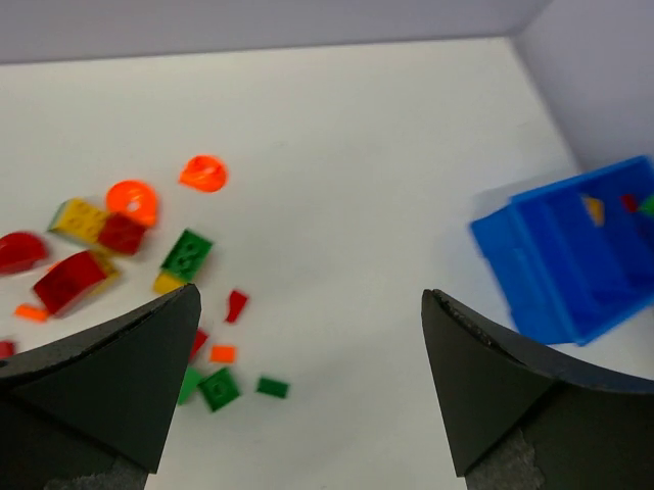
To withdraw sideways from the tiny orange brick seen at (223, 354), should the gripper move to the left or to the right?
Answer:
right
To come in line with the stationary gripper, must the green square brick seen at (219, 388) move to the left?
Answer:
nope
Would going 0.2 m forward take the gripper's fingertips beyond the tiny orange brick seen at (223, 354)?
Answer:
yep
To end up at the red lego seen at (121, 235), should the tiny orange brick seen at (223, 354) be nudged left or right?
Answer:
left
